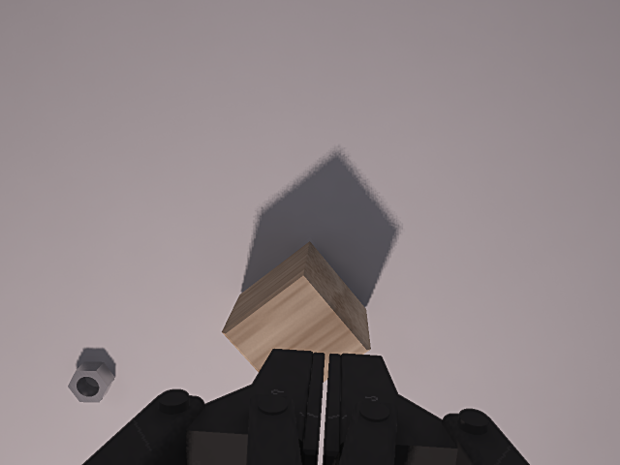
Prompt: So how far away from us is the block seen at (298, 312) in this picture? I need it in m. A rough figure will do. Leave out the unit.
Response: 0.20

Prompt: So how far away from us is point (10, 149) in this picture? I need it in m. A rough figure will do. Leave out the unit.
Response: 0.23

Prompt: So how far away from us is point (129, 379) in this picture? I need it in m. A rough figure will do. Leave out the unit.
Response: 0.26

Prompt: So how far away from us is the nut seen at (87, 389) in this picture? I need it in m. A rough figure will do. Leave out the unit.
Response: 0.26

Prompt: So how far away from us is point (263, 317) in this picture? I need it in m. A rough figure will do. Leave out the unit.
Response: 0.20

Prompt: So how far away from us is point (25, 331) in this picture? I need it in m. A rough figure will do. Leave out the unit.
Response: 0.25

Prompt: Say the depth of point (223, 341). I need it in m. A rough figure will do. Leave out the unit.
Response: 0.25

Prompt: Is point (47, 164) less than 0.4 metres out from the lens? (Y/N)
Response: Y

